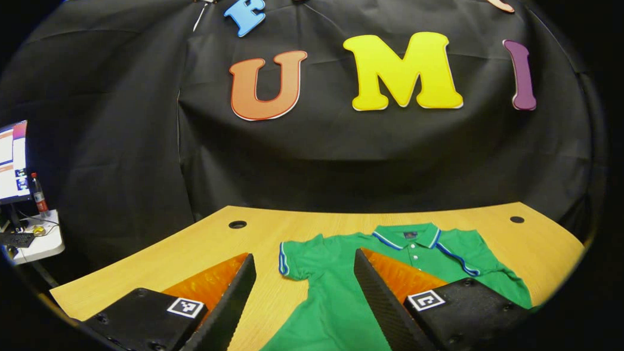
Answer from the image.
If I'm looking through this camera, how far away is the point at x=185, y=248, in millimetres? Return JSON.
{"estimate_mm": 352}
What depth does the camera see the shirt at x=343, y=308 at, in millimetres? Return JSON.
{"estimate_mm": 201}
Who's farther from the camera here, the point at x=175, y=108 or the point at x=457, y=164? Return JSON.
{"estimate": "point at x=175, y=108"}
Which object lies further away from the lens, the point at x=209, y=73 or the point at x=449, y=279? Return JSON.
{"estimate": "point at x=209, y=73"}
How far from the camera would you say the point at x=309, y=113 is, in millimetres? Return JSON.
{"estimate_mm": 554}
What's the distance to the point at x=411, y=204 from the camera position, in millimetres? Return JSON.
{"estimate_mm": 528}
